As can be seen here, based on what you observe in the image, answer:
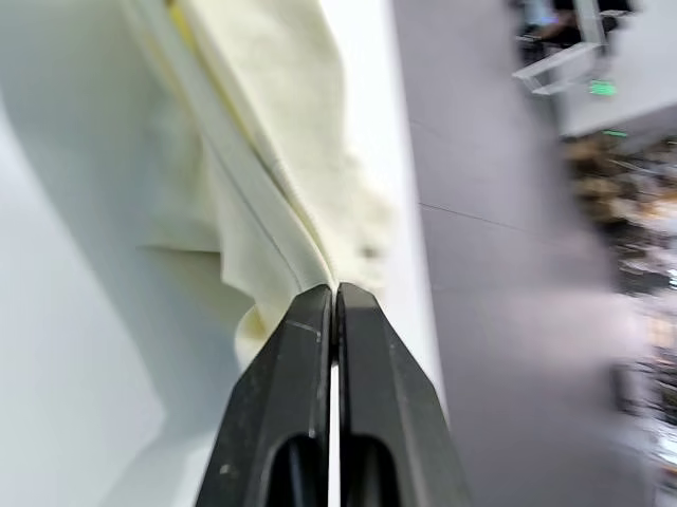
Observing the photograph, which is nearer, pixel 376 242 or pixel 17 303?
pixel 17 303

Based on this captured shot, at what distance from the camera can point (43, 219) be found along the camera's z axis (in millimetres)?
147

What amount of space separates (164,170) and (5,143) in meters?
0.064

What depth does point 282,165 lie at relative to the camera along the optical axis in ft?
0.323

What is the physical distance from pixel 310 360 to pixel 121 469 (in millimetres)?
160

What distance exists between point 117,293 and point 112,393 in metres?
0.049

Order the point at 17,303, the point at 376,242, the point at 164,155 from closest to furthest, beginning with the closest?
the point at 17,303
the point at 164,155
the point at 376,242

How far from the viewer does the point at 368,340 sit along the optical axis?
0.067m

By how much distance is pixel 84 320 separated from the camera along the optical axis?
0.504 ft

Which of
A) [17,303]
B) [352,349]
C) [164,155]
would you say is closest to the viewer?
[352,349]

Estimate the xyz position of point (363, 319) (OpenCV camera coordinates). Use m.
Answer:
(0.006, 0.011, 0.073)

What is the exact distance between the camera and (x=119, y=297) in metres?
0.164

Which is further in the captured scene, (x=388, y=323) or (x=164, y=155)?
(x=164, y=155)

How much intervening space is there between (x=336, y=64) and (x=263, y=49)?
31mm

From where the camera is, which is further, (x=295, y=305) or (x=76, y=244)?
(x=76, y=244)

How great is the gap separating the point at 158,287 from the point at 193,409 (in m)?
0.071

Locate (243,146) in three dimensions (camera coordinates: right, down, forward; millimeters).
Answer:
(-29, -39, 100)

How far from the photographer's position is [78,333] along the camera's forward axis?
15.1 centimetres

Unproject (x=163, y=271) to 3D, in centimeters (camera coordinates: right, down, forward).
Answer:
(-9.7, 0.0, 17.8)

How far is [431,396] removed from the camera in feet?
0.197

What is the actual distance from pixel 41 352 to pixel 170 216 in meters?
0.085

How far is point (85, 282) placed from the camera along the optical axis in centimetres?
15.5

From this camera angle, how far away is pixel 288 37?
0.411 feet
